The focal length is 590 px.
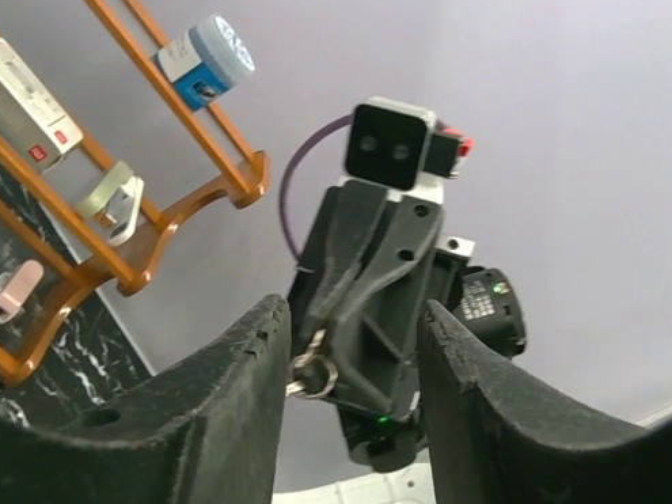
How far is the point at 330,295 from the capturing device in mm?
208

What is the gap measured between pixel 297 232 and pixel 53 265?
11.81 inches

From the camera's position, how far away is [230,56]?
53.6 centimetres

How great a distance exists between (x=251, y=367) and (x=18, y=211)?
28.63 inches

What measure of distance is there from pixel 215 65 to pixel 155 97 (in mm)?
280

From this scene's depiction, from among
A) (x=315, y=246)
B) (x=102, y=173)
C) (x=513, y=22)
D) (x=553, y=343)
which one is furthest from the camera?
(x=553, y=343)

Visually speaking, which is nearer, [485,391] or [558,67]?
[485,391]

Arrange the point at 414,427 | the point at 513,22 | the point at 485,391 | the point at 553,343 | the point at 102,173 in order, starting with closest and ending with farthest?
the point at 485,391, the point at 414,427, the point at 102,173, the point at 513,22, the point at 553,343

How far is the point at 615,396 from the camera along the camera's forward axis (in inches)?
31.03

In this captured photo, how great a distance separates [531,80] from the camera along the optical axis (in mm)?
701

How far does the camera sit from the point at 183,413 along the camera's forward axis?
0.257 ft

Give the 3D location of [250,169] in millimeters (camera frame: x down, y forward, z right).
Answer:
(-89, 631, -91)

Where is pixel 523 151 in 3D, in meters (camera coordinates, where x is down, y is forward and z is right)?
(-0.125, 0.721, 0.234)

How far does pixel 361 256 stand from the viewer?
0.819ft

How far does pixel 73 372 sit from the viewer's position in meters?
0.679

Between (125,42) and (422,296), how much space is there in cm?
37.3

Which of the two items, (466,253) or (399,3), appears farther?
(399,3)

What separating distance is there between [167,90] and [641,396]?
2.329 feet

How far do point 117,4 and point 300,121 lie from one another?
267 mm

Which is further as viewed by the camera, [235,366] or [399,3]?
[399,3]

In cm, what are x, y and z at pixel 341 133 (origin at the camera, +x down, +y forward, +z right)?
(-15.4, 76.5, 0.8)

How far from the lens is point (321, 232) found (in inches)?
11.33

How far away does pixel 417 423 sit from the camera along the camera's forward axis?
367mm
